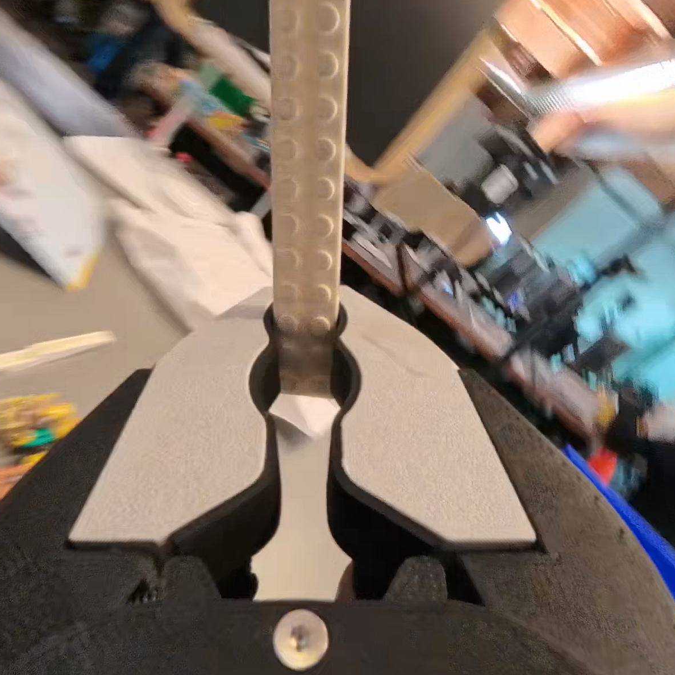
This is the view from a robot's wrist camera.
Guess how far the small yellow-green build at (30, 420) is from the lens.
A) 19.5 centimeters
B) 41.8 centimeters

A

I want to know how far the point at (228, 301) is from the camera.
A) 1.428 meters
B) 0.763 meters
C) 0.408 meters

C

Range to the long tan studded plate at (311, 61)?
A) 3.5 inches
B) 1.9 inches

A

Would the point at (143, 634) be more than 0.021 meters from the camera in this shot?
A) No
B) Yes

B

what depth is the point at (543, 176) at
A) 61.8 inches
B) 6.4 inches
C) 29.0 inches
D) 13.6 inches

A

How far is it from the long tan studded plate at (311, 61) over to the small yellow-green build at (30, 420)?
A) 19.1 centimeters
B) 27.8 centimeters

A

